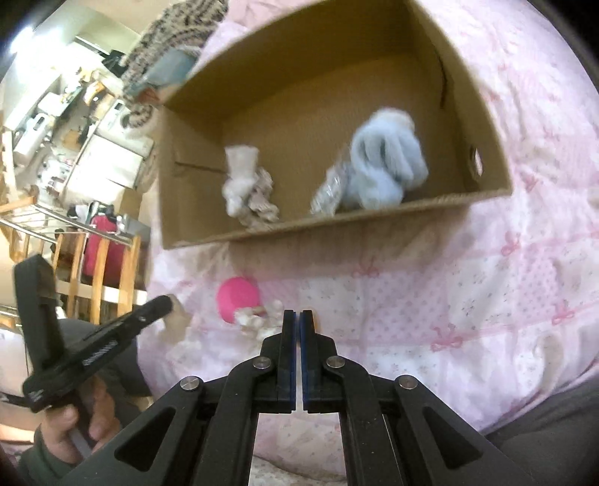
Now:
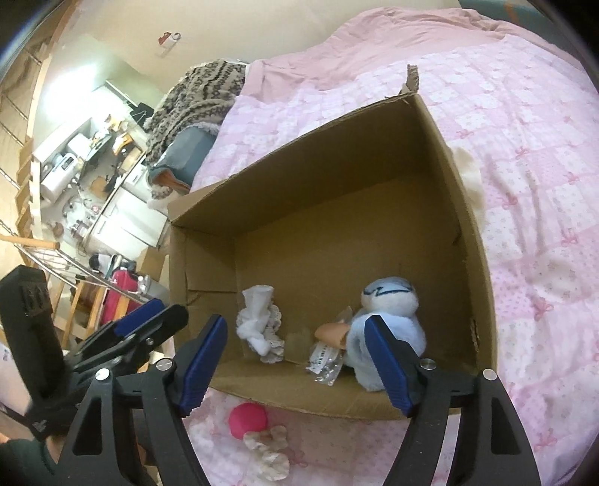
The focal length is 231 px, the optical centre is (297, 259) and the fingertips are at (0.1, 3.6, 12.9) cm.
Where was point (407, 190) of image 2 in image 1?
[393, 67]
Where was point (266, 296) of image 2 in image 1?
[252, 157]
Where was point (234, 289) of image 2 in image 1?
[221, 167]
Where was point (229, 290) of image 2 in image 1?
[216, 167]
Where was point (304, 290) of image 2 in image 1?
[295, 153]
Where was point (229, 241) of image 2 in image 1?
[217, 124]
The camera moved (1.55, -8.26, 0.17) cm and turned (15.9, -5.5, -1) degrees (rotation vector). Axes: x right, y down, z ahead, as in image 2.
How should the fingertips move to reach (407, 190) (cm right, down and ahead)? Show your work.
Same point in image 1: (393, 67)
Lens distortion: too large to triangulate
Estimated depth ≈ 19.4 cm
Right of the camera ≈ 10.4 cm
Down from the camera ≈ -6.5 cm
From the fingertips = (right, down, depth) - fingertips = (10.4, -6.5, 19.4) - (0.1, 3.6, 12.9) = (10.3, -10.1, 6.5) cm
Between the fingers? no
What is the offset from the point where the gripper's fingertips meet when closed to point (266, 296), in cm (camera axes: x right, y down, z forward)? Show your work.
Same point in image 1: (252, 157)
Lens distortion: too large to triangulate
Estimated depth ≈ 24.2 cm
Right of the camera = (x - centre x) * depth / focal length = (266 - 297) * 24.2 / 231 = -3.2 cm
Down from the camera = (y - centre y) * depth / focal length = (296 - 259) * 24.2 / 231 = 3.9 cm
From the fingertips = (right, down, depth) - fingertips = (-3.2, 3.9, 24.2) - (0.1, 3.6, 12.9) = (-3.3, 0.3, 11.3) cm
Between the fingers? no
